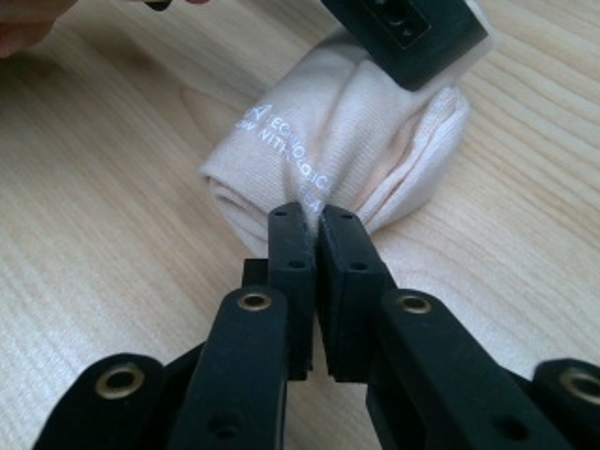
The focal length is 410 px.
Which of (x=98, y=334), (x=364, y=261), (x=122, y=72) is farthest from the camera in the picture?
(x=122, y=72)

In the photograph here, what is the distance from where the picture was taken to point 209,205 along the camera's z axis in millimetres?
119

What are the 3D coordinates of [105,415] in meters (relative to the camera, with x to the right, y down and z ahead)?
(-0.024, 0.024, 0.050)

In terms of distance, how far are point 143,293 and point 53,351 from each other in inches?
1.00

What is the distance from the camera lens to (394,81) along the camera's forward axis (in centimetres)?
9.4

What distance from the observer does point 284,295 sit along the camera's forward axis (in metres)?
0.074

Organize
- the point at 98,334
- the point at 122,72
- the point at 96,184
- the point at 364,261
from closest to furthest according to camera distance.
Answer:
the point at 364,261, the point at 98,334, the point at 96,184, the point at 122,72

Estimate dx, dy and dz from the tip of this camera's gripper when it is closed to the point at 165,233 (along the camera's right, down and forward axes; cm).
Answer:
(-4.1, -0.4, 0.2)

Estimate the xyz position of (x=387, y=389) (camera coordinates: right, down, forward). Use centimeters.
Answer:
(1.5, 2.8, 7.1)

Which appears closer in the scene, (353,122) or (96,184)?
(353,122)

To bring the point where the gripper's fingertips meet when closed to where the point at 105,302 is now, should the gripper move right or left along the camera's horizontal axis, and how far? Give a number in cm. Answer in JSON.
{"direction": "left", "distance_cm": 5.3}

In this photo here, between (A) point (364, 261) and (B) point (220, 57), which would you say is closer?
(A) point (364, 261)

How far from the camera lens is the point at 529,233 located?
121 millimetres

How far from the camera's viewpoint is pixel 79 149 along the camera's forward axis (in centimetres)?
12.7

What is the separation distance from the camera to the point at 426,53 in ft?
0.331

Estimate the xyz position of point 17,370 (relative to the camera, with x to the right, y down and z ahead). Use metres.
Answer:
(-0.069, 0.036, 0.095)

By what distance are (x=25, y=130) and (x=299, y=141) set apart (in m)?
0.097

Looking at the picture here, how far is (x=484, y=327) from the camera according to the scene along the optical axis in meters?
0.107

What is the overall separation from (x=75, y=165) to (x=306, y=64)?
0.255ft

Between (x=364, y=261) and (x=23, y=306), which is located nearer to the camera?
(x=364, y=261)

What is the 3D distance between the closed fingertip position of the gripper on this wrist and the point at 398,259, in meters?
0.025

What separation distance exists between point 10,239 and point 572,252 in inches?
6.29

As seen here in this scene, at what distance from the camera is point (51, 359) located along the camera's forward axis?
0.318ft

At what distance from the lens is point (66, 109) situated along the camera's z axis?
0.439ft

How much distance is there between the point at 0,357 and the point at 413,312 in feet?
0.324

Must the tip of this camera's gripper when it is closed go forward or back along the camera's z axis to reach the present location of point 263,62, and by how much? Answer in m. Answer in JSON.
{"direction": "forward", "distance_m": 0.036}

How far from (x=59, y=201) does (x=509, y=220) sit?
13.3cm
